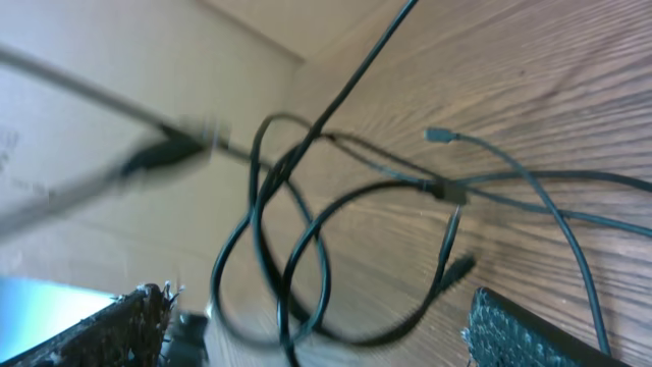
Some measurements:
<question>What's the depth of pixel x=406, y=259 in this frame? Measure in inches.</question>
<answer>12.8</answer>
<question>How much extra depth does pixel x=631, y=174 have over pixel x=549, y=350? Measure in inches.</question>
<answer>5.1</answer>
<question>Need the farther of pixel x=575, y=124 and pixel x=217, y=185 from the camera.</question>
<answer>pixel x=217, y=185</answer>
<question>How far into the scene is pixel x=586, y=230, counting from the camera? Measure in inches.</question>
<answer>8.0</answer>
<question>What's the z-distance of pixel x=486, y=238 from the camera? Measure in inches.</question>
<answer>10.2</answer>
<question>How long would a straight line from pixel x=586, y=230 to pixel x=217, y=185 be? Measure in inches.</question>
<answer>32.9</answer>
